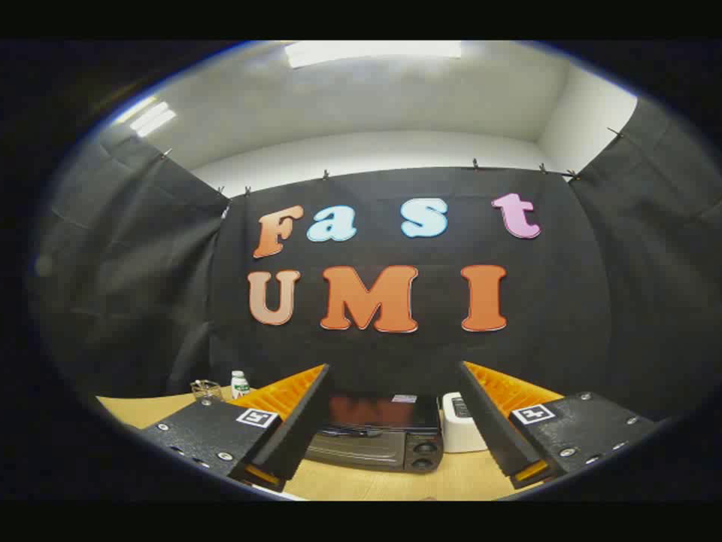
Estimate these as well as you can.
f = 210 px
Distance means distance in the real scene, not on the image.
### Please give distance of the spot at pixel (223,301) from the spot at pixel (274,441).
About 111.8 centimeters

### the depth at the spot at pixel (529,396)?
About 6.5 centimeters

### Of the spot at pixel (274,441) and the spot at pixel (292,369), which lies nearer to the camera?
The spot at pixel (274,441)

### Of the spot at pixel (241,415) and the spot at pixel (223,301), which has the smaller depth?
The spot at pixel (241,415)

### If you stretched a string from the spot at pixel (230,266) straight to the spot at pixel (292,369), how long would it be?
About 64.9 centimeters

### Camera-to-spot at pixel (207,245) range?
About 89.8 centimeters

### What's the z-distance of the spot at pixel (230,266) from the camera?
About 97.1 centimeters

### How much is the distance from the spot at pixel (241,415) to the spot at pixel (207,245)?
About 117.8 centimeters

